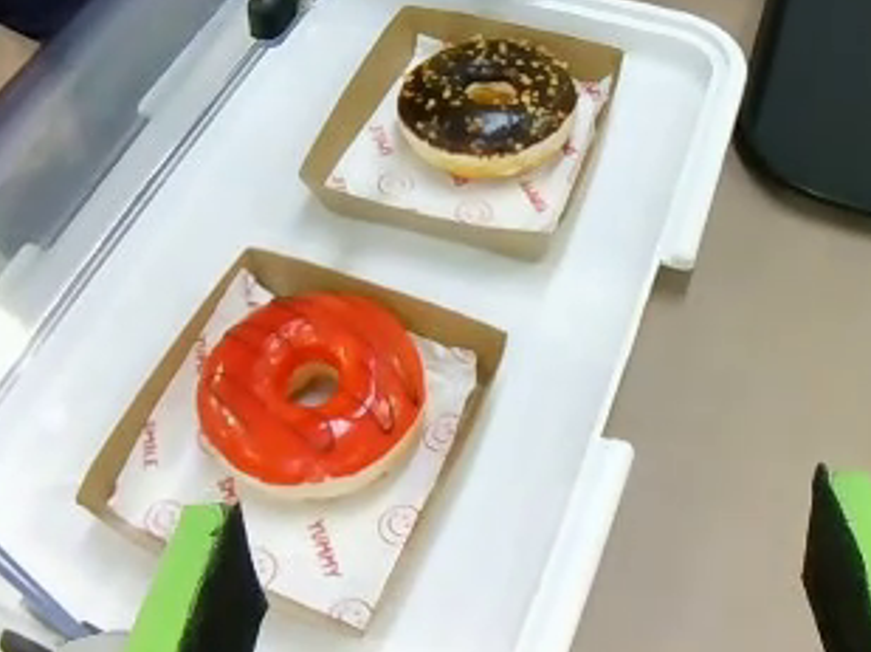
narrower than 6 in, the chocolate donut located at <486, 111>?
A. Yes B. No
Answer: A
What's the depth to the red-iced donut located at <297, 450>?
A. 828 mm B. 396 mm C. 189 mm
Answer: B
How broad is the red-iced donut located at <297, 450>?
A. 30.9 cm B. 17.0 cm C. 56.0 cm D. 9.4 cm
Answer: D
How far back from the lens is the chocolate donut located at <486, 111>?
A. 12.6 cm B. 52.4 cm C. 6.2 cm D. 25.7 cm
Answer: B
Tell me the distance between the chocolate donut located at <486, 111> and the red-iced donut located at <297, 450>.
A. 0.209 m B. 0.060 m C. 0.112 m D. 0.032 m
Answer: A
